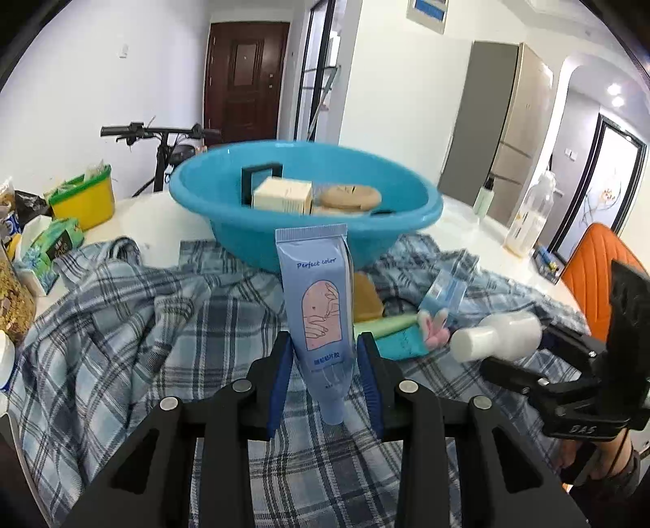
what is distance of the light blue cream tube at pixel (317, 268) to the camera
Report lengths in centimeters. 11cm.
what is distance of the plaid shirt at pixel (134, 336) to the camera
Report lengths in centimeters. 15cm.
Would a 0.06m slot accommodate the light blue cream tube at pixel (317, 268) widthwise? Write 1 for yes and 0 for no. 1
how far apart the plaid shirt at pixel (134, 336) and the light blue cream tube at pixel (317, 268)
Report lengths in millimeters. 167mm.
